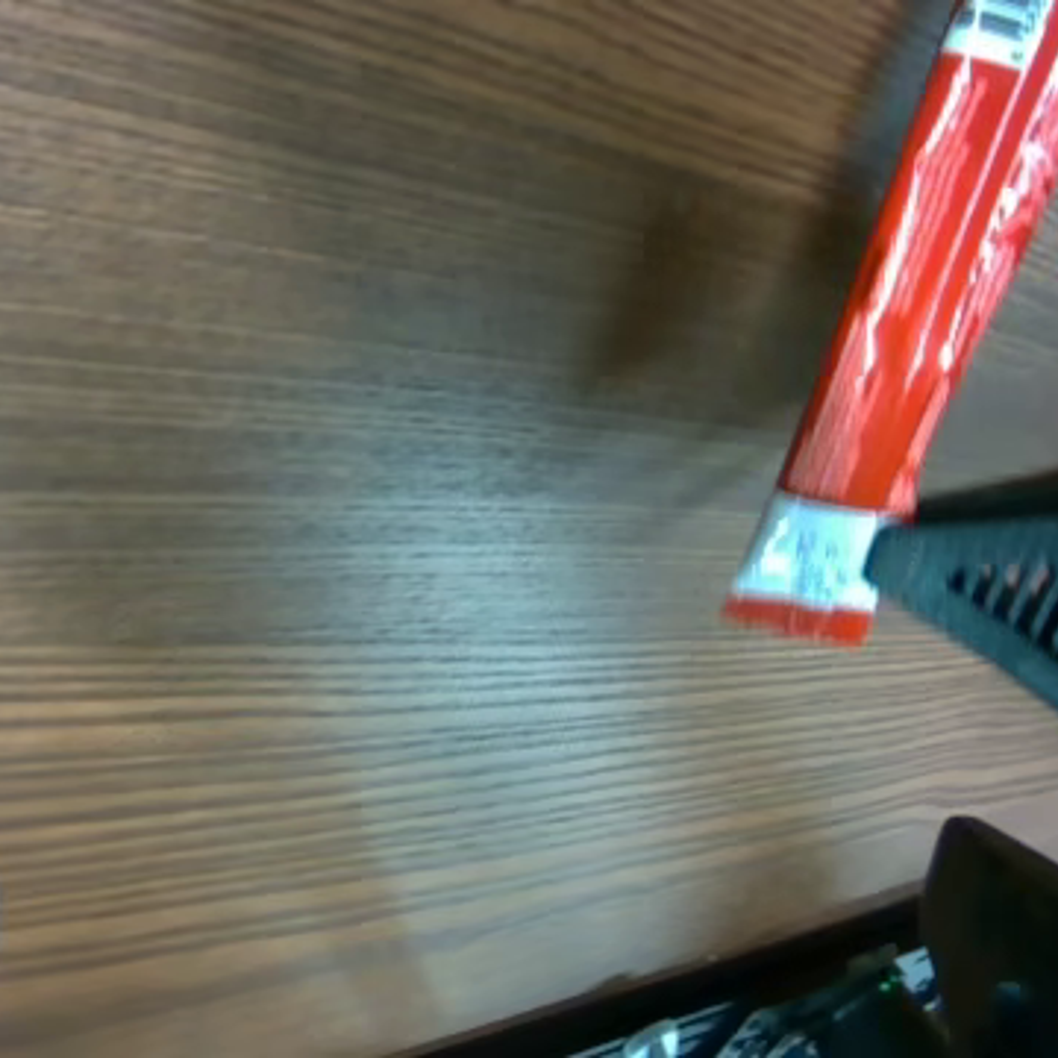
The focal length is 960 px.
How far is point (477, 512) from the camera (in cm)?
21.7
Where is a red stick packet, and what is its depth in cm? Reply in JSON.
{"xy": [1033, 48], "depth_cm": 15.5}
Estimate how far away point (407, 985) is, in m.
0.344
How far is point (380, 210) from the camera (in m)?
0.164
